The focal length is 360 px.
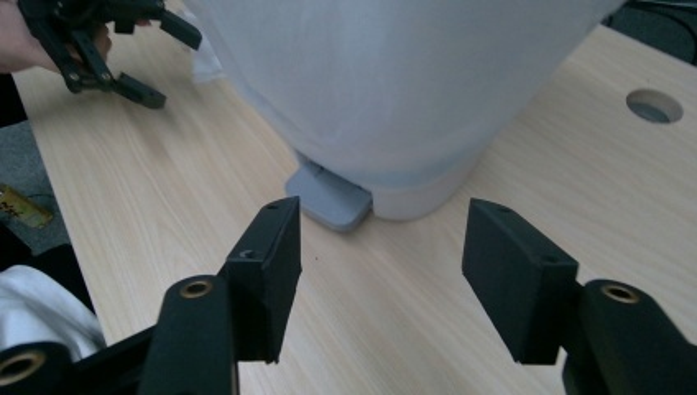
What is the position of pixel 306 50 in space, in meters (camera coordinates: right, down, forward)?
(-0.017, -0.061, 0.148)

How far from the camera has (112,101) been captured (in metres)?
0.41

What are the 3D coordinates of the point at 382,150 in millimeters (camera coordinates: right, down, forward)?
(18, -24, 188)

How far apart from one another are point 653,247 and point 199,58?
48.7 centimetres

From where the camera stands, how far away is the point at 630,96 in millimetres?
365

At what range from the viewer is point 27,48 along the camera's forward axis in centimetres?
31.1

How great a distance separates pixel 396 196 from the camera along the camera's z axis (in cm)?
26.1

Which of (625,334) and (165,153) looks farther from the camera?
(165,153)

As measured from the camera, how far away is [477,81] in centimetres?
15.8

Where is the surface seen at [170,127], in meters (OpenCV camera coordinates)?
(-0.187, -0.073, 0.375)

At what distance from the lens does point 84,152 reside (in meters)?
0.37

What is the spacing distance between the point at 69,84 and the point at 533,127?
0.42 meters

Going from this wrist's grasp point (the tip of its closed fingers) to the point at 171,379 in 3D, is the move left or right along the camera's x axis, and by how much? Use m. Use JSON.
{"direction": "left", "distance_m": 0.033}

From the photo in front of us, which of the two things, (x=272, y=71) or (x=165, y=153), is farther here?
(x=165, y=153)

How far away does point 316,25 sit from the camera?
0.14 meters

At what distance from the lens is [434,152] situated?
0.646 feet

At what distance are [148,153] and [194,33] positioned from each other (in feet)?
0.45

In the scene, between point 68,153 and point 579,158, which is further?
point 68,153

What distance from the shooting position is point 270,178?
33.1 cm

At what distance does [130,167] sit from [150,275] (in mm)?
125

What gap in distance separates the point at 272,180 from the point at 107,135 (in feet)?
0.64

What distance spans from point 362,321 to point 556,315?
0.20m

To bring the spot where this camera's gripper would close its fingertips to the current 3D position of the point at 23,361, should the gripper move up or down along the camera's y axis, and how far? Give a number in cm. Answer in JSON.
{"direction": "down", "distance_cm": 1.9}

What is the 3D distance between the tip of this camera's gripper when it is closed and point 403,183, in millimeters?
123

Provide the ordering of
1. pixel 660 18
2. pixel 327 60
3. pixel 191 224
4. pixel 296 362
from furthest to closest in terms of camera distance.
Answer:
1. pixel 660 18
2. pixel 191 224
3. pixel 296 362
4. pixel 327 60

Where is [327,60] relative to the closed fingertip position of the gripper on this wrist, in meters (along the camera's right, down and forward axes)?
(-0.017, -0.064, 0.037)

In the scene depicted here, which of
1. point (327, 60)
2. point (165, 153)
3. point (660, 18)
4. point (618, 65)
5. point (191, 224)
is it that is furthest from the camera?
point (660, 18)
